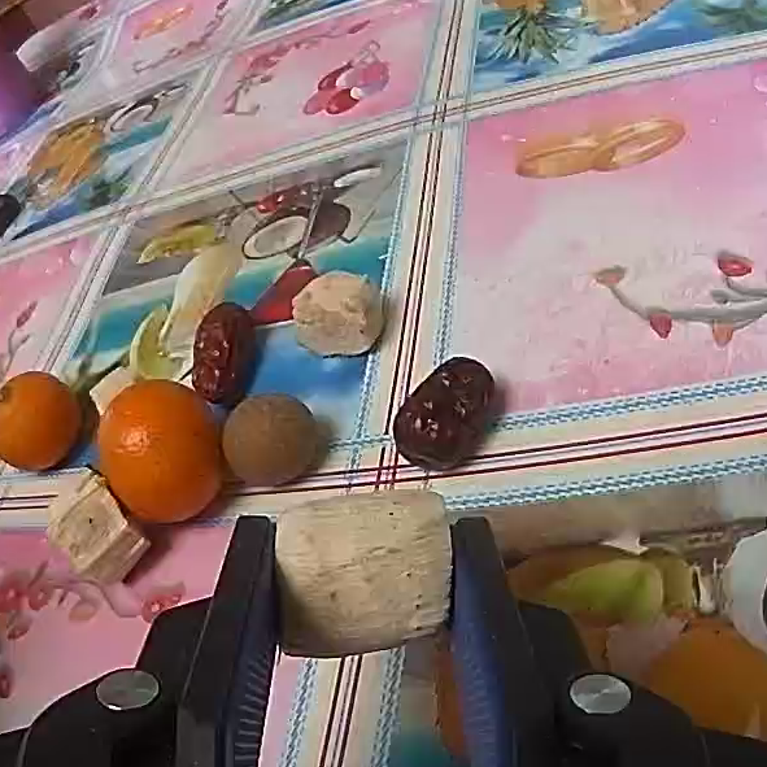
What's the grasp width for the brown round fruit at (x=269, y=438)? Measure in millimeters.
-> 24mm
checking depth order, the beige chunk at (x=362, y=566) or the brown round fruit at (x=269, y=438) nearer the camera?
A: the brown round fruit
B: the beige chunk
-> B: the beige chunk
How far apart, point to point, are the beige chunk at (x=362, y=566) and the small orange at (x=161, y=443)?
A: 84mm
B: 21mm
C: 42mm
D: 168mm
-> A: 84mm
how far away is the small orange at (x=161, y=443) from the camera in this shot
A: 1693mm
B: 180mm
C: 380mm
D: 802mm
-> B: 180mm
